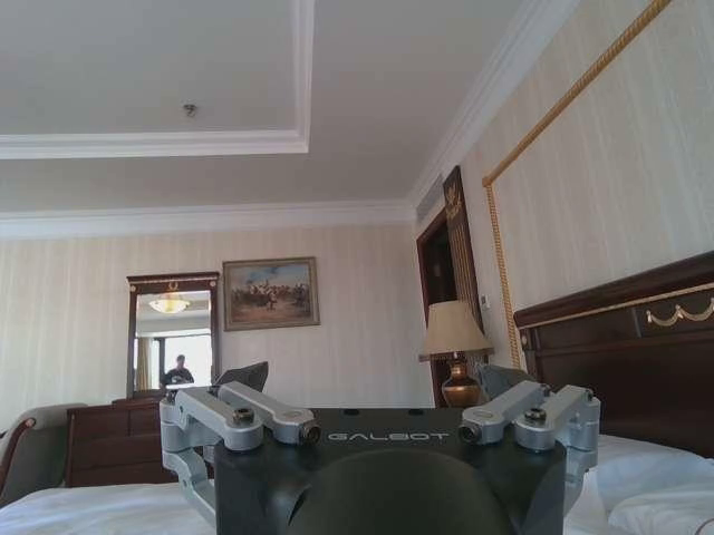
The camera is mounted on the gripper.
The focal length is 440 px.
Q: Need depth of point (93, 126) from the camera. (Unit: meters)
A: 2.73 m.
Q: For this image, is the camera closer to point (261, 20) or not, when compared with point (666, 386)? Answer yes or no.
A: no
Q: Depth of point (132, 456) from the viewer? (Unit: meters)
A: 2.90 m, roughly.
